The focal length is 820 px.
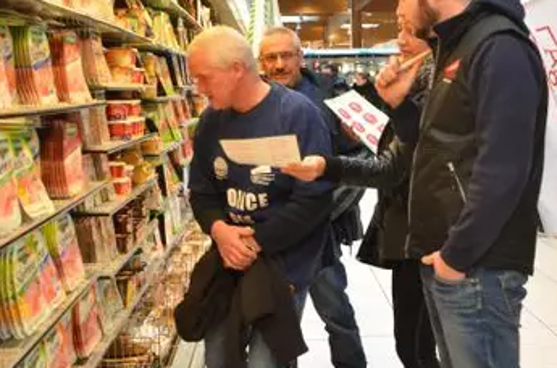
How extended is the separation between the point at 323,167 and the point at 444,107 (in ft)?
2.22

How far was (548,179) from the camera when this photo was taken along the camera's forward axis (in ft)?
9.06

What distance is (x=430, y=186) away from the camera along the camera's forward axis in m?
2.22

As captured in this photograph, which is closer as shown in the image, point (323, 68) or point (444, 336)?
point (444, 336)

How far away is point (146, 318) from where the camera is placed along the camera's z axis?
376 centimetres

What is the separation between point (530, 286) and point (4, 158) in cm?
479

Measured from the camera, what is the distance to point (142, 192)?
12.3 ft

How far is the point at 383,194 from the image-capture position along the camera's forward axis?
2.83 meters

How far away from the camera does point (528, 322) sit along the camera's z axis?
5059 millimetres

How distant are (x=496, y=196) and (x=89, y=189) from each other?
4.19 feet

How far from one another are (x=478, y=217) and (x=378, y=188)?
0.79 m

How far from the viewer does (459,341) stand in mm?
2147

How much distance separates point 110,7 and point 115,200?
0.73 metres

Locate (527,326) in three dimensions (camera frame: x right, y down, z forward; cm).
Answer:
(154, 89, 497)

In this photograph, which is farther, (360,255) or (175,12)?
(175,12)

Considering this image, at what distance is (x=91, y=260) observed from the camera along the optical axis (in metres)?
2.80

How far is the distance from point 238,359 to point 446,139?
4.11 feet

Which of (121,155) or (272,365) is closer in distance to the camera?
(272,365)

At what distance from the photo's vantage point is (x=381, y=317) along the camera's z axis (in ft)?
17.7

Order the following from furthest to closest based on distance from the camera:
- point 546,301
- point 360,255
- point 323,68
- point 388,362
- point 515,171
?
point 323,68, point 546,301, point 388,362, point 360,255, point 515,171

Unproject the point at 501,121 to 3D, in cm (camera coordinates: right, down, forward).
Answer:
(56, -15, 198)

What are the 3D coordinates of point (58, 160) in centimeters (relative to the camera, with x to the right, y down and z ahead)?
(-61, -7, 241)

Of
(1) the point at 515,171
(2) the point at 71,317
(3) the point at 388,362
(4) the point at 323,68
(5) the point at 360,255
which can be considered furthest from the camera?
(4) the point at 323,68
